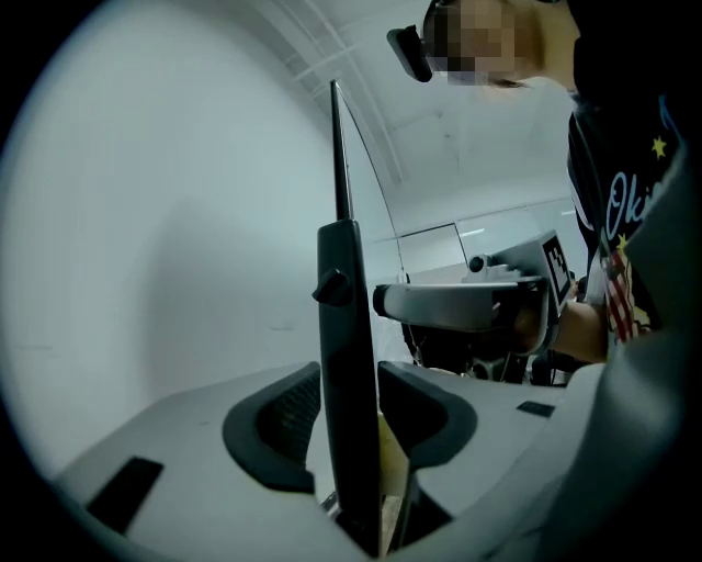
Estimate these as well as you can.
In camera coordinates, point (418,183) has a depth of 2.426 meters.
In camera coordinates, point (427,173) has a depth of 2.341 meters.
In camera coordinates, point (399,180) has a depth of 2.444 meters.
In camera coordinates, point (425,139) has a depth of 1.825 meters.
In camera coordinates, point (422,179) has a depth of 2.381 meters.
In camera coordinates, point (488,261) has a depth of 0.150 meters.
